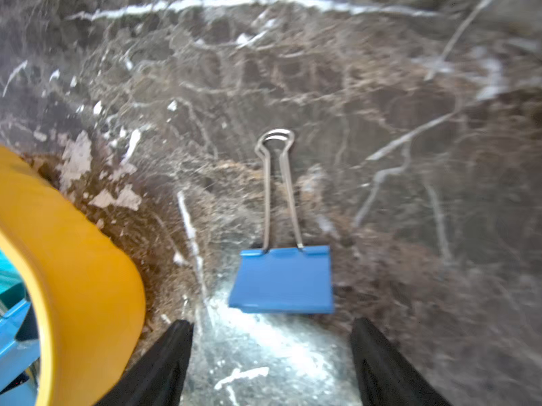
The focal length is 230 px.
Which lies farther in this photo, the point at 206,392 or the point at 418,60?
the point at 206,392

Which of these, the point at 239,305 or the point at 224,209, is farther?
the point at 224,209

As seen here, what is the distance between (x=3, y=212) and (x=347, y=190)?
0.586ft

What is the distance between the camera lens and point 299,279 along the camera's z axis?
4.49 inches

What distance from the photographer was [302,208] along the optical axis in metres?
0.132

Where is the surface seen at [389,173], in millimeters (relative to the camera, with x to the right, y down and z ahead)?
(62, -14, 121)

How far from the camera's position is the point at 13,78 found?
20.9cm

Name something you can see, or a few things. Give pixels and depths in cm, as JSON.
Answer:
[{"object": "storage box", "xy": [85, 267], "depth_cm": 12.0}, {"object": "blue binder clip", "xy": [282, 279], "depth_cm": 11.6}]

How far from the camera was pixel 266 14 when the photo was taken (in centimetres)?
14.4

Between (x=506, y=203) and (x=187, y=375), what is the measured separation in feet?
0.647

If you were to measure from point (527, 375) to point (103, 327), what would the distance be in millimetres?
201

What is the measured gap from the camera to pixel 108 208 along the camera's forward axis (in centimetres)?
17.1

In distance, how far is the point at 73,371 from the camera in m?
0.099

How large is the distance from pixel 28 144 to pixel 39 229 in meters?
0.137

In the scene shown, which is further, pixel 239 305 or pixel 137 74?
pixel 137 74

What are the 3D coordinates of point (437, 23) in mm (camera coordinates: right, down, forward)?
(85, -86, 118)

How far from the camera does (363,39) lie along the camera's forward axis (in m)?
0.128

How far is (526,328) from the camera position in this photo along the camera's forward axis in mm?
103
